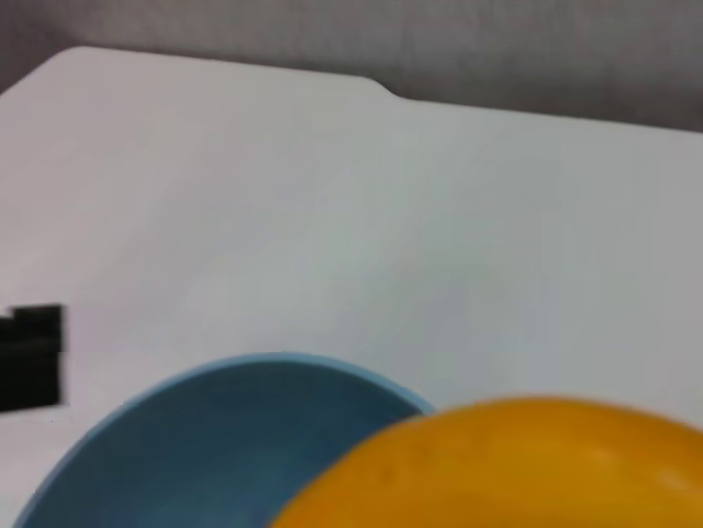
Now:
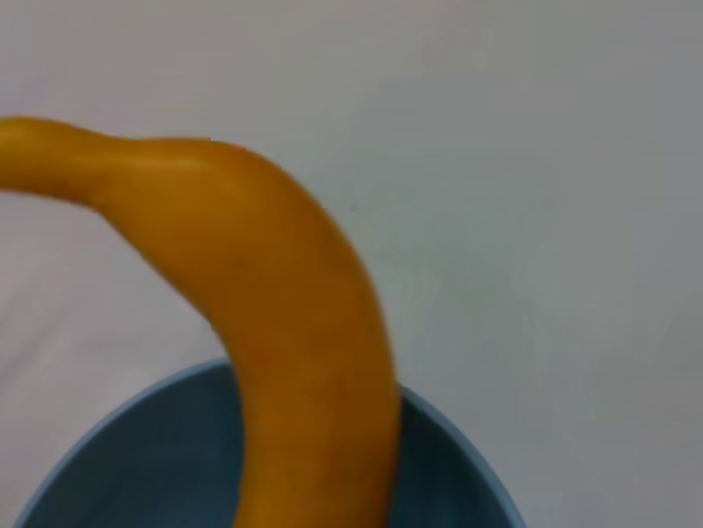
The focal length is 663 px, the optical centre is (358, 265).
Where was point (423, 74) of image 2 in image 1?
[445, 212]
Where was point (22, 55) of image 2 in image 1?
[86, 195]
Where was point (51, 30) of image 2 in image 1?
[110, 173]
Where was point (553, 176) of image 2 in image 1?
[565, 301]
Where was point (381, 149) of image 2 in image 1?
[414, 277]
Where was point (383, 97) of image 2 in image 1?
[412, 232]
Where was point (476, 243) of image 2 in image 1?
[505, 360]
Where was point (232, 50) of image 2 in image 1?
[276, 191]
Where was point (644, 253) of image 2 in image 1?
[649, 368]
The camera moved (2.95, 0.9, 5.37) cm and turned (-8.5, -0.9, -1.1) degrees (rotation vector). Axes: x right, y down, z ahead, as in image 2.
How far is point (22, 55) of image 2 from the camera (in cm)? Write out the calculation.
Match in image 1: (86, 195)
Lens distortion: small
With the camera's turn undone = (86, 195) rotated by (8.5, 0.9, 1.1) degrees = (93, 89)
Disparity in x = 93 - 22 = 71 px
Pixels from centre = 93 - 358 = -265 px
Depth = (focal length * move right - pixels from centre * move ahead) / disparity = (663 * 2.95 - (-265) * 5.37) / 71 = (1955.85 - (-1423.05)) / 71 = 3378.9 / 71 = 47.6 cm
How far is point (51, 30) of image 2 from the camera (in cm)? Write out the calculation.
Match in image 1: (110, 173)
Lens distortion: small
With the camera's turn undone = (110, 173) rotated by (8.5, 0.9, 1.1) degrees = (117, 66)
Disparity in x = 117 - 51 = 66 px
Pixels from centre = 117 - 358 = -241 px
Depth = (focal length * move right - pixels from centre * move ahead) / disparity = (663 * 2.95 - (-241) * 5.37) / 66 = (1955.85 - (-1294.17)) / 66 = 3250.02 / 66 = 49.2 cm
